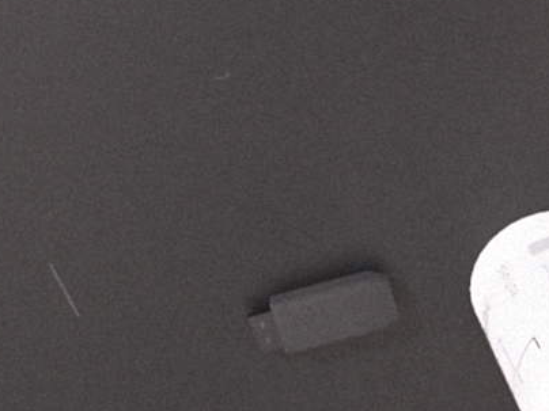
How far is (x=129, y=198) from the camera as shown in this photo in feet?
0.770

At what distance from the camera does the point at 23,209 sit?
0.237m

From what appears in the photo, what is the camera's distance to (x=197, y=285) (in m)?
0.246

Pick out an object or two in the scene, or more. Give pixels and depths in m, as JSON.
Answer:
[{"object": "plug", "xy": [325, 314], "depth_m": 0.239}]

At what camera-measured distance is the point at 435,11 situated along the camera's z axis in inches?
8.34

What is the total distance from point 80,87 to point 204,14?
0.142ft

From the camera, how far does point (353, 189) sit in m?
0.233

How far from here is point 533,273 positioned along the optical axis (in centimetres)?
21.0

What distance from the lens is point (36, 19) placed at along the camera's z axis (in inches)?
8.41

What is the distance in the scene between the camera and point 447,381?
0.260 meters

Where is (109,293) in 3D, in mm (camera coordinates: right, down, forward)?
(-55, 30, 248)

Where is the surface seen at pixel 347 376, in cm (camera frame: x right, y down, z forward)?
(2.5, 5.9, 26.0)
